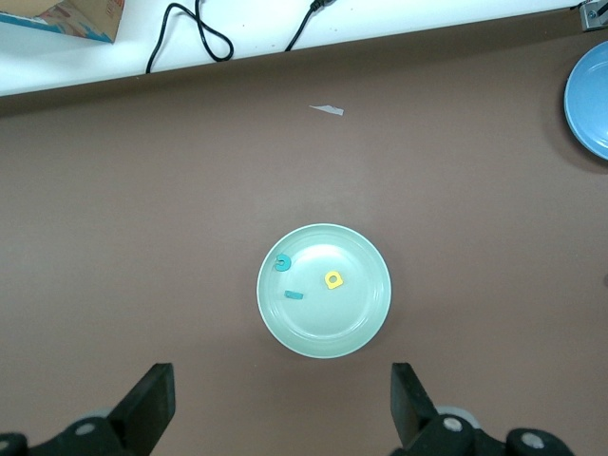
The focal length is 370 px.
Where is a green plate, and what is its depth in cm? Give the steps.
Position in the image: (324, 322)
Edges: (257, 291), (390, 291)
Apparent span = 390 - 257 = 133 px
Actual span ~ 19.6 cm
Depth = focal length * actual span / apparent span = 370 * 19.6 / 133 = 54.5 cm
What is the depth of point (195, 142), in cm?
59.2
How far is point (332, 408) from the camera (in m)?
0.557
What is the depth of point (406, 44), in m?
0.588
